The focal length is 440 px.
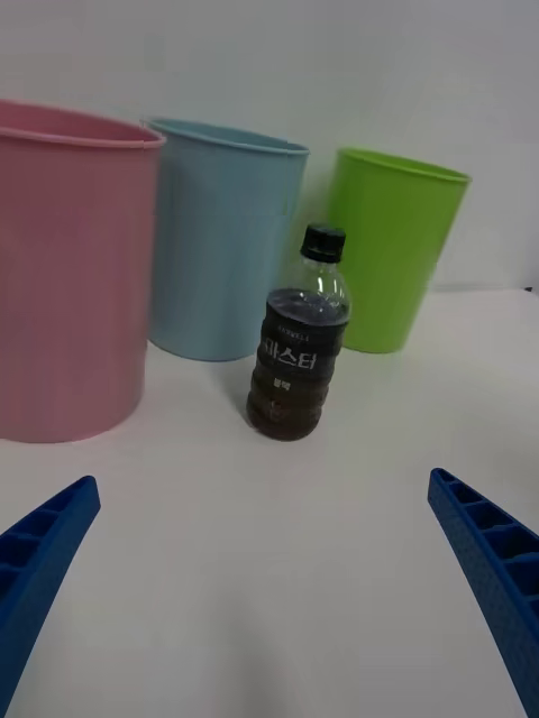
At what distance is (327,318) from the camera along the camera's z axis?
1.101 ft

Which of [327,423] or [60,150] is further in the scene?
[327,423]

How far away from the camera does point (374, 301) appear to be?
0.54m

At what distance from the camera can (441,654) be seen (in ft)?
0.80

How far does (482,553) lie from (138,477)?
268 millimetres

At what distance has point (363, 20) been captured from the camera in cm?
51.0

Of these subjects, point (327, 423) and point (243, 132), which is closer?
point (327, 423)

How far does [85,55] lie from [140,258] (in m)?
0.25

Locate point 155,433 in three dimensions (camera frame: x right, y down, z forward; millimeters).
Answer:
(-95, 61, 375)

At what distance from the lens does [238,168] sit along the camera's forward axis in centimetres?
38.5

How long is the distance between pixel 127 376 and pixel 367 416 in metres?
0.24

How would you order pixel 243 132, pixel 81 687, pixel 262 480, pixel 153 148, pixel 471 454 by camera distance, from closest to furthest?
pixel 81 687
pixel 153 148
pixel 262 480
pixel 471 454
pixel 243 132

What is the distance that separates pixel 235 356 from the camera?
501 mm

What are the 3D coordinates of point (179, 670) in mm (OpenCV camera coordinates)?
(-44, 152, 215)

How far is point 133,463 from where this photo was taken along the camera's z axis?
0.34m

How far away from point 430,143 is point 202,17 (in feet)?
1.20

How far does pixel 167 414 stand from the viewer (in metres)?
0.40

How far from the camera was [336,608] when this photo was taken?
10.14 inches

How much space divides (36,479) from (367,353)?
40.7 centimetres

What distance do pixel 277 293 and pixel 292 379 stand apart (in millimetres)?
70

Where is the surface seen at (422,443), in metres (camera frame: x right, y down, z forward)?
(0.149, 0.079, 0.424)

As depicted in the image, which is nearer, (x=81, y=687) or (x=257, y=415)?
(x=81, y=687)

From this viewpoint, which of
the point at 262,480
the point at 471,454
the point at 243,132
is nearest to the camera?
the point at 262,480
